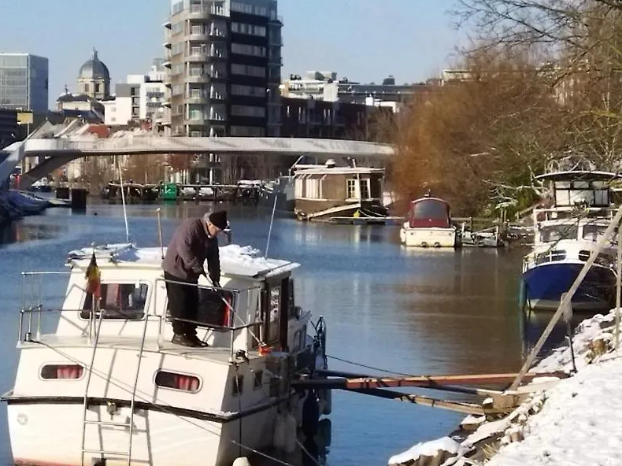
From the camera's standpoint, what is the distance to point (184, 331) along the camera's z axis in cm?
1667

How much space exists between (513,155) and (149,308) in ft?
111

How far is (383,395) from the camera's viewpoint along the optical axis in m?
18.6

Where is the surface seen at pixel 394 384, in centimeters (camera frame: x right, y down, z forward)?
(111, 200, 1871)

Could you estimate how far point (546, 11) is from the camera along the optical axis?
1255 inches

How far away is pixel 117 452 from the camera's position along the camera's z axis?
15.8 metres

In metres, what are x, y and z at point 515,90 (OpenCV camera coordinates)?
(7.80, -5.46, 53.88)

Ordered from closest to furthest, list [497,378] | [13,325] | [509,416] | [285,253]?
[509,416] < [497,378] < [13,325] < [285,253]

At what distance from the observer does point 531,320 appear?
114 feet

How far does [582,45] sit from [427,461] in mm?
20143

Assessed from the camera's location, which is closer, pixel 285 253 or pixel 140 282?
pixel 140 282

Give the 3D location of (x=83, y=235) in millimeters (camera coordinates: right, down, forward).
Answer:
(-11638, 143, 71963)

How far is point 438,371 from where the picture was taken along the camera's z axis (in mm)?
25570

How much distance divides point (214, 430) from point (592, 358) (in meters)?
6.41

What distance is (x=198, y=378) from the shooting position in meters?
15.8

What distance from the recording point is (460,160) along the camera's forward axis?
74.9 m

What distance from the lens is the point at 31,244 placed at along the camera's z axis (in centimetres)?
6488

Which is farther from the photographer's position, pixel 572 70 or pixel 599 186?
pixel 599 186

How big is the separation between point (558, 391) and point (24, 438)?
6028 mm

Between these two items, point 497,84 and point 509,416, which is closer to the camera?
point 509,416

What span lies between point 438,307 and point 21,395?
22.8m

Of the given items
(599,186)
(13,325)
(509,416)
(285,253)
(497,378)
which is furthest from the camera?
(285,253)

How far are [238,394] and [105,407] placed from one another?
5.09 feet
